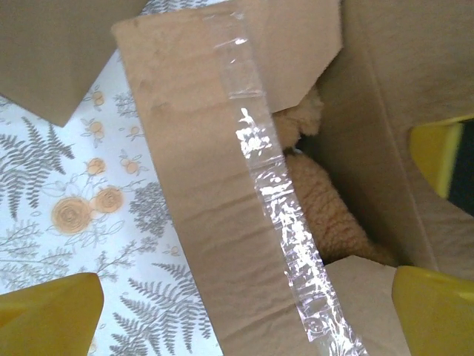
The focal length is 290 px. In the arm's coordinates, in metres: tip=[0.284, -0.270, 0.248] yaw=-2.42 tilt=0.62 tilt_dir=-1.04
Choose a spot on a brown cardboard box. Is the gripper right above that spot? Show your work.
Brown cardboard box: pixel (56, 42)
Spot straight below the gripper: (215, 240)
Gap right in the picture ~ -0.137 m
Gap up in the picture ~ 0.171 m
Picture right, in the arm's axes = (cos(yaw), sin(yaw)) = (cos(-2.42), sin(-2.42)) = (-0.751, -0.661)
Picture up, in the arm's axes = (-sin(yaw), cos(yaw)) = (0.661, -0.751)
Move = gap right * picture right + gap up * picture up = -0.137 * (-0.751, -0.661) + 0.171 * (0.661, -0.751) = (0.216, -0.038) m
Goal = tip + move = (0.284, -0.270) + (0.216, -0.038) = (0.500, -0.308) m
Distance to move = sqrt(0.216**2 + (-0.038)**2) = 0.219 m
Lined up (within 0.02 m)? 0.219 >= 0.02, so no
